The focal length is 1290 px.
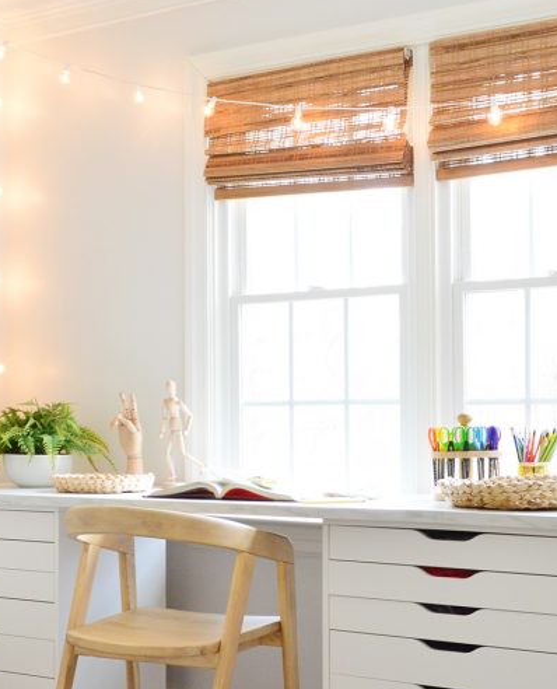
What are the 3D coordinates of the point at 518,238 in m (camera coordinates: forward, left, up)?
(3.81, -0.70, 0.31)

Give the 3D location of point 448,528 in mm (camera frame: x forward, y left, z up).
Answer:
(3050, -399, -433)

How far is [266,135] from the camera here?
419cm

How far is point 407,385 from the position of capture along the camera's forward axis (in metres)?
3.93

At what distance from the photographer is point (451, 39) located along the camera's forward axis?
12.8 feet

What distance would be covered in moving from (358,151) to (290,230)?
14.7 inches

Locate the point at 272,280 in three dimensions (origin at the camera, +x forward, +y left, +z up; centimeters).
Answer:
(425, 2, 21)

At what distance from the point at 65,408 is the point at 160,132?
0.99 meters

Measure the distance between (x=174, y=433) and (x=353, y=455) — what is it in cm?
57

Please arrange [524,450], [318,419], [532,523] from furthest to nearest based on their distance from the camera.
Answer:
[318,419]
[524,450]
[532,523]

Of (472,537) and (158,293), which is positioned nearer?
(472,537)

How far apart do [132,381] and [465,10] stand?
5.34ft

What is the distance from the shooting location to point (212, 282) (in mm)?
4293

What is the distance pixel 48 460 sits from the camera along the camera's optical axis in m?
4.09

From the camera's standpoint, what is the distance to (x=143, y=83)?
4474mm

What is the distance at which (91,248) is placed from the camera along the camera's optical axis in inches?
179

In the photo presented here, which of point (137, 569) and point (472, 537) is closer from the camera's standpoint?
point (472, 537)

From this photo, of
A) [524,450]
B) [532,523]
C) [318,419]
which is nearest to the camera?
[532,523]

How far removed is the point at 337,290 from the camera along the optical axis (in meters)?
4.09

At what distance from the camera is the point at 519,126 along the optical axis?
373cm

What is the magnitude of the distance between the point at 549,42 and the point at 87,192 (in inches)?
66.8

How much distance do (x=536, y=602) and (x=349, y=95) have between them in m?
1.79

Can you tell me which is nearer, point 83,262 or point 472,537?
point 472,537
